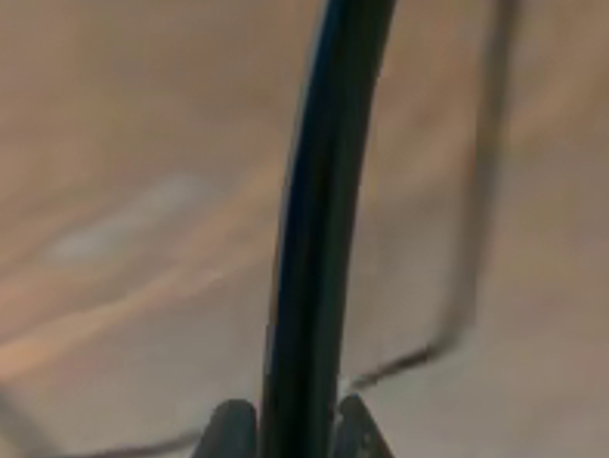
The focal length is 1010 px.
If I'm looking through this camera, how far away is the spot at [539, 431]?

Roughly 16.9 inches.

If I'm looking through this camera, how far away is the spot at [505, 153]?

Roughly 17.1 inches.

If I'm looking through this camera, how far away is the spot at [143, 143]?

Roughly 18.3 inches.

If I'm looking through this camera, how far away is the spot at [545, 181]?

Roughly 17.0 inches.

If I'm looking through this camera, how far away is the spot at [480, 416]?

Roughly 17.0 inches.

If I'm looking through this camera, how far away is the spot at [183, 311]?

Roughly 18.0 inches.

